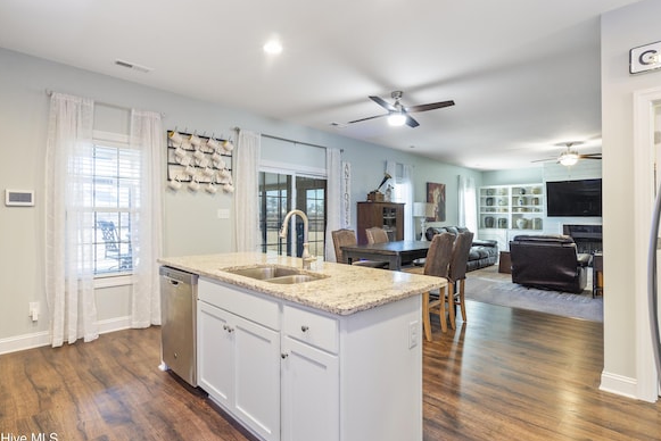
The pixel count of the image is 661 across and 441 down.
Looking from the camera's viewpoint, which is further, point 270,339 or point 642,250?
point 642,250

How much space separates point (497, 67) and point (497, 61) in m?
0.14

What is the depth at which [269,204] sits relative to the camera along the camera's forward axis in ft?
17.3

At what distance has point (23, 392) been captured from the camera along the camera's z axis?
241cm

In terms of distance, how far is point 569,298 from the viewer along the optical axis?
5.22 m

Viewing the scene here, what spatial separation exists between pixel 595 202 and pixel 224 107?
29.8ft

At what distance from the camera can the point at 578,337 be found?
11.8 feet

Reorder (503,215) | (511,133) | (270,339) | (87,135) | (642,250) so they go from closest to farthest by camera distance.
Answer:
(270,339), (642,250), (87,135), (511,133), (503,215)

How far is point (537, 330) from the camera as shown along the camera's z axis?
3.83 meters

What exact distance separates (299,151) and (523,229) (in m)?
7.89

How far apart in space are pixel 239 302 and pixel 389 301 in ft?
2.84

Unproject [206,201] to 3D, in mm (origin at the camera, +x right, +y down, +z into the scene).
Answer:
(-1554, -234, 4472)

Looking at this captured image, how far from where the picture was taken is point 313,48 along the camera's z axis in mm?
3108

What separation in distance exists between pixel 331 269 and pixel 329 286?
1.87ft

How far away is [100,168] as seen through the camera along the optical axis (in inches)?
144

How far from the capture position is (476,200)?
11328 millimetres

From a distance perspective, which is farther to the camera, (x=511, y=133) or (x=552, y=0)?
(x=511, y=133)

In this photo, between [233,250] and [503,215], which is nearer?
[233,250]

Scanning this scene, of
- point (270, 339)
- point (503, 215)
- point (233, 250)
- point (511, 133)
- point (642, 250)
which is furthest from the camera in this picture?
point (503, 215)

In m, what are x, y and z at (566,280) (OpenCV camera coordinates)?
(3.50, 0.89, 5.51)

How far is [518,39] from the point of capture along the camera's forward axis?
2.99 m

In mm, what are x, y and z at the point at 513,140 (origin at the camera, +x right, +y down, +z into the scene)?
(3398, -1493, 6828)

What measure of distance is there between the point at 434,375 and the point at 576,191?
28.8ft
